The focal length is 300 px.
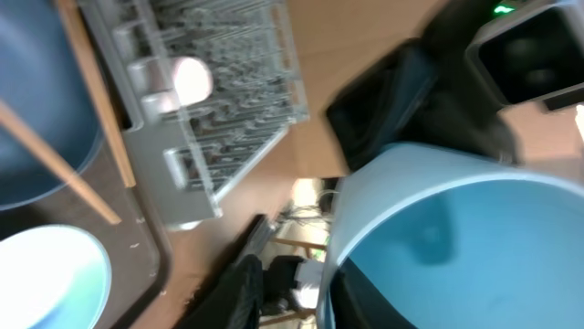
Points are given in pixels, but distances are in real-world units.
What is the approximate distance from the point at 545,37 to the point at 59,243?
389 millimetres

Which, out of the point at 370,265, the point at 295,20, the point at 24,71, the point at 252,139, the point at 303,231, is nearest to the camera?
the point at 370,265

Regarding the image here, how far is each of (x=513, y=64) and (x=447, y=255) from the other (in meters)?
0.10

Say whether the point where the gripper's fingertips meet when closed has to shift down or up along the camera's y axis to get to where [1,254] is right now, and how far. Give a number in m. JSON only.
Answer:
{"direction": "down", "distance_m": 0.040}

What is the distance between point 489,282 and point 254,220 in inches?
24.17

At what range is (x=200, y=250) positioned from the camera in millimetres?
508

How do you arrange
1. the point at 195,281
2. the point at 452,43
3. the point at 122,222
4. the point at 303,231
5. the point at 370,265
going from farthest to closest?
the point at 303,231
the point at 195,281
the point at 122,222
the point at 452,43
the point at 370,265

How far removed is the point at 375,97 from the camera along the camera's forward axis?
15.4 centimetres

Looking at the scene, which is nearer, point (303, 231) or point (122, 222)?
point (122, 222)

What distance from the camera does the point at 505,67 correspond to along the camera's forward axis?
0.15 m

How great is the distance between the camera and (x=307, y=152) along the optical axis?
994 millimetres

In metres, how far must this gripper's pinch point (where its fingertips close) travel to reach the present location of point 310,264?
0.41

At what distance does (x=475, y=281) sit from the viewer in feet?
0.37

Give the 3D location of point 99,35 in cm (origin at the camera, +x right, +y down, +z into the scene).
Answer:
(-22.3, -14.8, 33.5)

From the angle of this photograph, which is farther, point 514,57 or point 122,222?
point 122,222

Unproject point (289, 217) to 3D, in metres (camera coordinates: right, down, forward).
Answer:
(-0.048, 0.551, 3.102)

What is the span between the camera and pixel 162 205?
16.54 inches

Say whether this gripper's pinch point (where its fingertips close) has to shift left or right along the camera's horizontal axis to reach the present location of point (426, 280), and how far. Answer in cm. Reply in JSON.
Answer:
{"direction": "right", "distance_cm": 5.6}

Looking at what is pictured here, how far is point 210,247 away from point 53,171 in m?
0.30

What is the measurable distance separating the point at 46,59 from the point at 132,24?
0.09m

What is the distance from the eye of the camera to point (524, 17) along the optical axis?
13.3cm

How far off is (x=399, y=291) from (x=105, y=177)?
36.4cm

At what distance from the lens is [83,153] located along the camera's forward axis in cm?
29.5

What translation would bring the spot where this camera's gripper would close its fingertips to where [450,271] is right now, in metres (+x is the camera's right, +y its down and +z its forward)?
(0.065, 0.010, 0.025)

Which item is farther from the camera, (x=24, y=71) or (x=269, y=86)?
(x=269, y=86)

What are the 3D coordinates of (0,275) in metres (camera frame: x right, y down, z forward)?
(-0.255, 0.096, 0.256)

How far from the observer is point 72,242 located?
0.28 m
